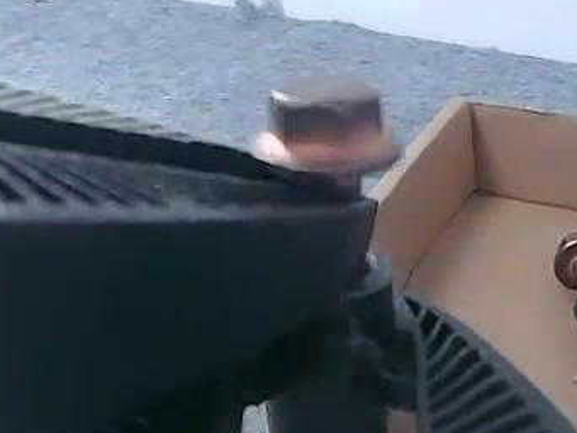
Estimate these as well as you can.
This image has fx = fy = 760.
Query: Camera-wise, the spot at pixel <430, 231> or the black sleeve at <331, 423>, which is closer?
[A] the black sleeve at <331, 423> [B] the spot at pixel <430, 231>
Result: [A]
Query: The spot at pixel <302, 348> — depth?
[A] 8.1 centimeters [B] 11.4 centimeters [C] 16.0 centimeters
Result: [B]
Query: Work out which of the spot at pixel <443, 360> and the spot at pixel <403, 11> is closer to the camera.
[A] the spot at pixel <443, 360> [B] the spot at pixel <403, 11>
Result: [A]
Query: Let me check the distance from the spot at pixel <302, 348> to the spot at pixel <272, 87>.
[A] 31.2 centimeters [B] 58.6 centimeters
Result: [A]
